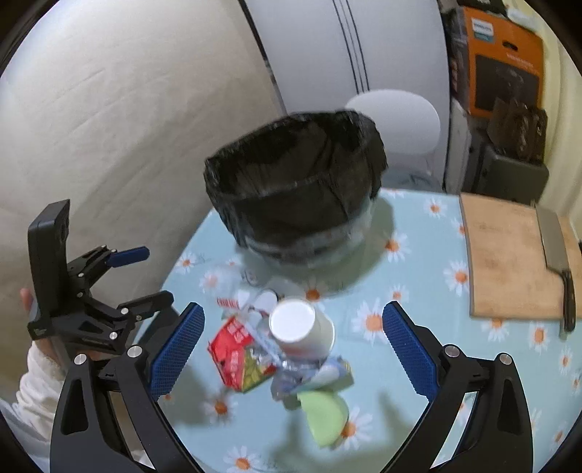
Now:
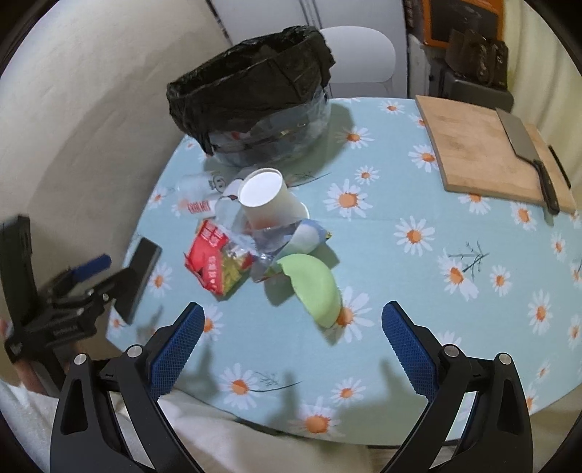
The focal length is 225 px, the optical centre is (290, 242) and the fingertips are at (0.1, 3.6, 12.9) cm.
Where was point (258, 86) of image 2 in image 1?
[304, 205]
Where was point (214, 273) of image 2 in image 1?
[236, 367]
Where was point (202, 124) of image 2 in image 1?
[238, 228]
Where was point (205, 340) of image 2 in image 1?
[217, 421]
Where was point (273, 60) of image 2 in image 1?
[324, 179]
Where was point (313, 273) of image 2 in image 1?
[326, 413]
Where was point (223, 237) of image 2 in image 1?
[248, 336]
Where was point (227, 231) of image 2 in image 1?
[253, 332]
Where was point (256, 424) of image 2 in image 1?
out of view
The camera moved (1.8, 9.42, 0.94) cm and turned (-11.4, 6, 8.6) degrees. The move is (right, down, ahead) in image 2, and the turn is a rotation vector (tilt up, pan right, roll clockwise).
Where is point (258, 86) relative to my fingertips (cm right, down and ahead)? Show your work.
In image 1: (304, 205)
Lens distortion: too large to triangulate
Depth: about 20.7 cm
Right of the camera: about -3.6 cm
Down from the camera: about -17.5 cm
From the fingertips = (right, down, depth) - fingertips = (-3.6, -17.5, 20.7) - (0.1, 3.6, 12.9) = (-3.7, -21.1, 7.8) cm
Would closing now pinch that exact spot? no
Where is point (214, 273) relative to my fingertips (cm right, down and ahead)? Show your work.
In image 1: (236, 367)
Lens distortion: too large to triangulate
Depth: about 29.8 cm
Right of the camera: about -10.5 cm
Down from the camera: about 4.3 cm
From the fingertips = (right, down, depth) - fingertips = (-10.5, 4.3, 29.8) - (0.1, 3.6, 12.9) = (-10.6, 0.7, 16.9) cm
Would closing now pinch that exact spot? no
